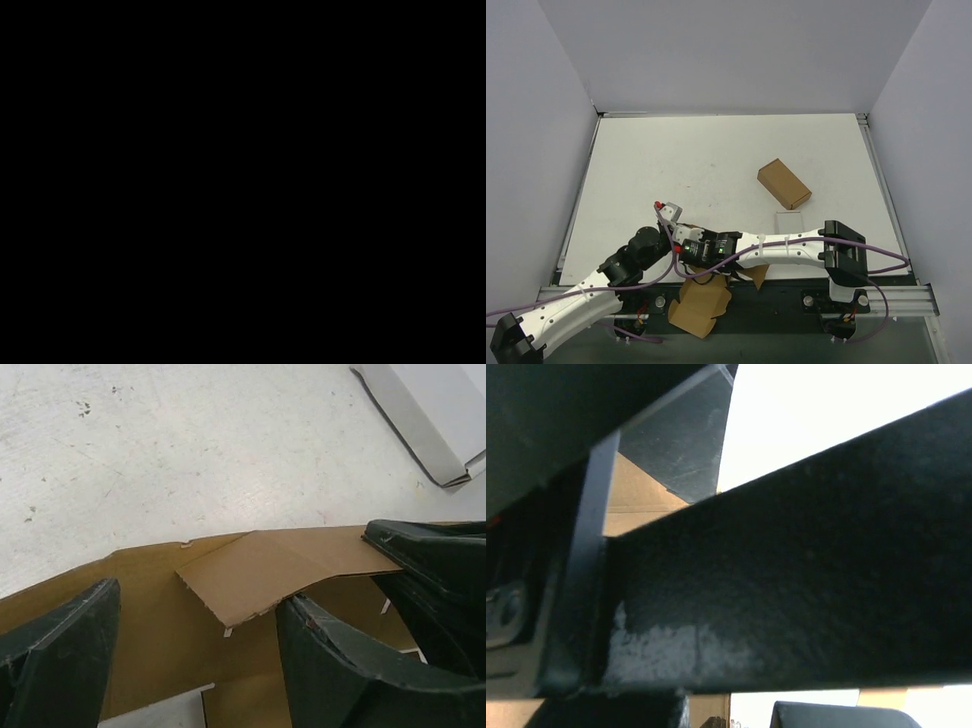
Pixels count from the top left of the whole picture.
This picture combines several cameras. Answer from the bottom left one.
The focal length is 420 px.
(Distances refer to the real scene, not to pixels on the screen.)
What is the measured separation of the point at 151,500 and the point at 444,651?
18.2 centimetres

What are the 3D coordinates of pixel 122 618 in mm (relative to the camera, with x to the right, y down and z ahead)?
(-49, 30, 167)

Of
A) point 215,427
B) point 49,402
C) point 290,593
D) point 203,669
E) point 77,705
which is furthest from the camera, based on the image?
point 215,427

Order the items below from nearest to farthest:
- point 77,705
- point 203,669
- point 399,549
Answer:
point 77,705, point 399,549, point 203,669

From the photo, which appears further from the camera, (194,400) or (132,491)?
(194,400)

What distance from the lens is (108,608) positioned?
0.431ft

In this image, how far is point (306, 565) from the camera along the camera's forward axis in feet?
0.497

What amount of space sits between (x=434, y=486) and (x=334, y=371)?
127mm

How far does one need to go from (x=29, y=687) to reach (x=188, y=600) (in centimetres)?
10.6

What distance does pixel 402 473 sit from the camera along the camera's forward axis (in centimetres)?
34.8

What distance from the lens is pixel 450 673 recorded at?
0.076 metres

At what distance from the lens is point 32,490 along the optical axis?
0.758 ft

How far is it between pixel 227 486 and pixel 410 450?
0.176 metres

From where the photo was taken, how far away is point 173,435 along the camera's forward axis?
278mm

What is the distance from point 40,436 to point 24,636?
0.628ft

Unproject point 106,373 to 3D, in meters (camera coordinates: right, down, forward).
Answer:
(-0.092, -0.116, 0.273)

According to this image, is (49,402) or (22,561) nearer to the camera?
(22,561)

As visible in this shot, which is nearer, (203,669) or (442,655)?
(442,655)

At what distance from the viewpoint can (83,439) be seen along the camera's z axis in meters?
0.253

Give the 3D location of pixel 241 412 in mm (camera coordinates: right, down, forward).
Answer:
(-1, -98, 306)

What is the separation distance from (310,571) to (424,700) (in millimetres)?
101

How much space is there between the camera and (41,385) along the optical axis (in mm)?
252

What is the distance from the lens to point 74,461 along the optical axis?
0.807 feet
